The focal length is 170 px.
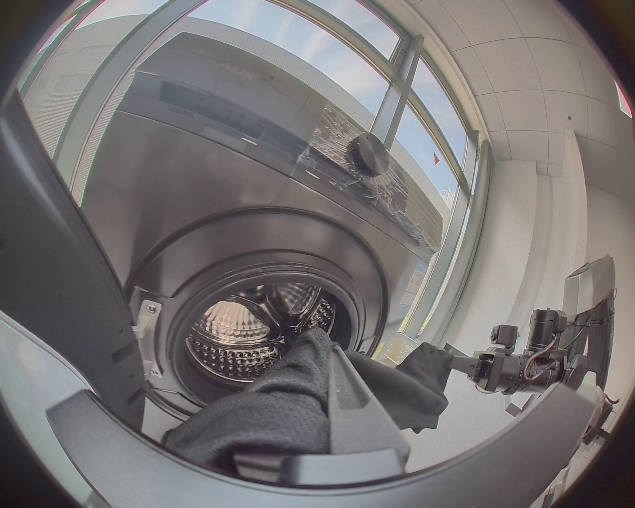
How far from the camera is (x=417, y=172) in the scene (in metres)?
1.218

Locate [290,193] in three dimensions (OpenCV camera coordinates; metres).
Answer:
(-0.028, -0.064, 0.178)

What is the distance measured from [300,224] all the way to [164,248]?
14.9 centimetres

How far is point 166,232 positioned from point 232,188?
7.8cm

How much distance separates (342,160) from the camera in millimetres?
186

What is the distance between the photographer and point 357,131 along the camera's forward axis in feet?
0.646

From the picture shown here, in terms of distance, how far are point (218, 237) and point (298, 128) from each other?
0.141 m

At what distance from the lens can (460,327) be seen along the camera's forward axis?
1606 mm

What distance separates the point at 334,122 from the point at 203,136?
0.484 feet

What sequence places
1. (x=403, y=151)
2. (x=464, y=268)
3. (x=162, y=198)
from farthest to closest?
(x=464, y=268) > (x=403, y=151) > (x=162, y=198)

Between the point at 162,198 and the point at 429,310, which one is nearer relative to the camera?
the point at 162,198

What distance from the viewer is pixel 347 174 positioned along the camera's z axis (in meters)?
0.195

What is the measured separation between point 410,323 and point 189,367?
209.7 cm

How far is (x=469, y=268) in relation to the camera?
1643 mm

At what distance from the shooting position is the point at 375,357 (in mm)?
363

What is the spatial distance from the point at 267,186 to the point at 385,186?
165 mm

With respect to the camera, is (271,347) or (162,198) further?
(271,347)

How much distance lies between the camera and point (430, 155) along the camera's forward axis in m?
1.265

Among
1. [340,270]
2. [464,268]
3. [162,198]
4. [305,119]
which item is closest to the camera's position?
[162,198]

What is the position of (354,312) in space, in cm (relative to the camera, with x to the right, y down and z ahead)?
(6.3, 10.1, 28.0)

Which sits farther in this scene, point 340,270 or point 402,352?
point 402,352

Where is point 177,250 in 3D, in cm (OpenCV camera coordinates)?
(-14.0, -0.2, 14.3)

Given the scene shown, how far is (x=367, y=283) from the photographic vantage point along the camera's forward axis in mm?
282
